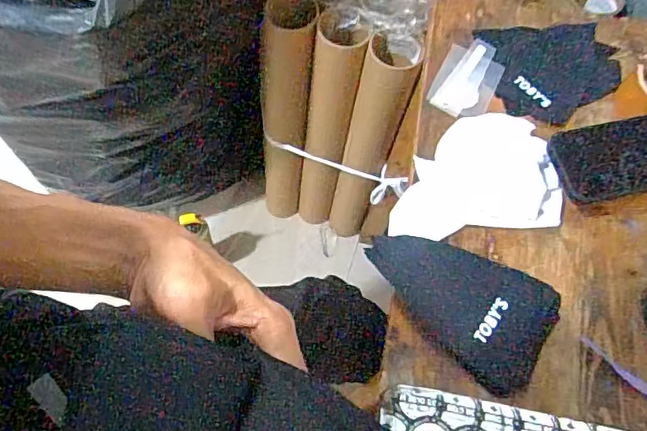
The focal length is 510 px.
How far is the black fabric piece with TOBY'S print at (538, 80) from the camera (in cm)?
61.7
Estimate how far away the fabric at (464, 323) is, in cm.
49.9
